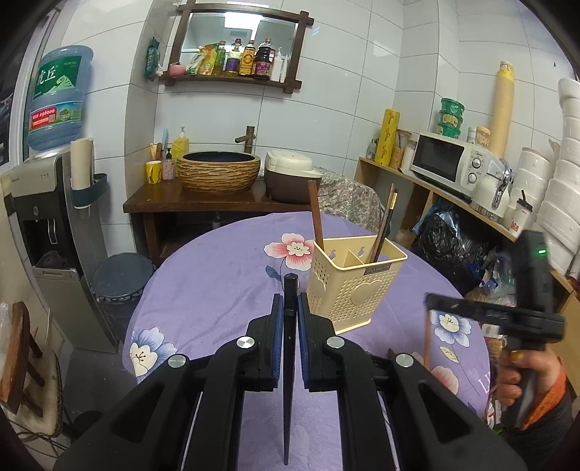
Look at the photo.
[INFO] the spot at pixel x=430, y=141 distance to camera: 0.912 m.
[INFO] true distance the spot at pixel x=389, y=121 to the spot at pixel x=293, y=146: 0.613 m.
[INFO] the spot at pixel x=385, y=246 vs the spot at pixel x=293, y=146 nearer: The spot at pixel x=385, y=246.
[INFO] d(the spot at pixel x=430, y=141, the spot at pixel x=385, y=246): 0.964 m.
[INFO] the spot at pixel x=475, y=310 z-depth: 0.150 m.
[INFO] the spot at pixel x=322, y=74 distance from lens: 1.033 m.
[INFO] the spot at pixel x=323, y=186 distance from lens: 1.026 m.
